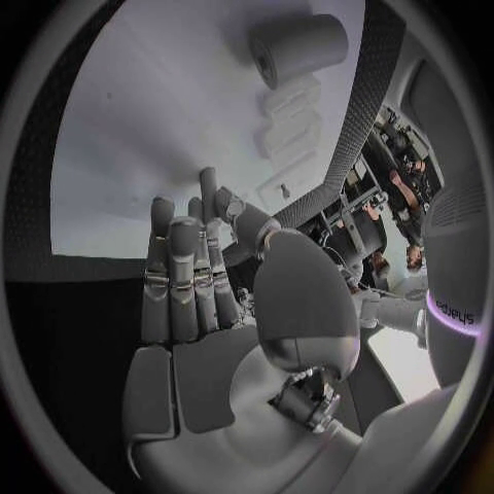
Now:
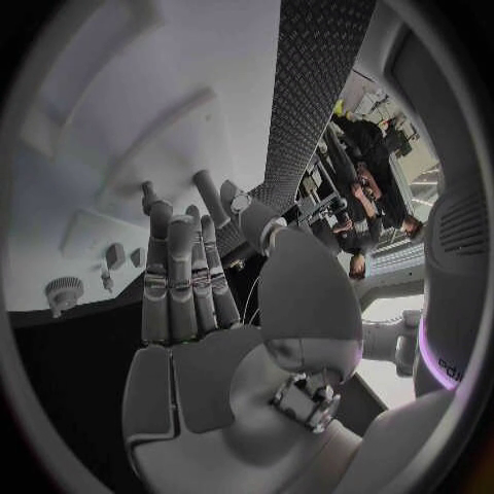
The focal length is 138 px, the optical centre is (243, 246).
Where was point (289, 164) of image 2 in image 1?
[346, 151]
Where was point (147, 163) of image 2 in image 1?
[281, 131]
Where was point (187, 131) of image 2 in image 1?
[306, 117]
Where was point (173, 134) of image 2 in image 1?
[299, 117]
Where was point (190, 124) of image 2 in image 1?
[308, 114]
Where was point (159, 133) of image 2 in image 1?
[294, 114]
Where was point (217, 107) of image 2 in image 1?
[322, 107]
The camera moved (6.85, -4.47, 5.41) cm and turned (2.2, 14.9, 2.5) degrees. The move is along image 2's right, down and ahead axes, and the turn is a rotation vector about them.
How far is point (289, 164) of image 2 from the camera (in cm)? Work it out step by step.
Same point in image 1: (346, 151)
Lens distortion: too large to triangulate
Depth ≈ 22.5 cm
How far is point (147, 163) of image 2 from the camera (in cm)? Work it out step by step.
Same point in image 1: (281, 131)
Lens distortion: too large to triangulate
Depth ≈ 7.5 cm
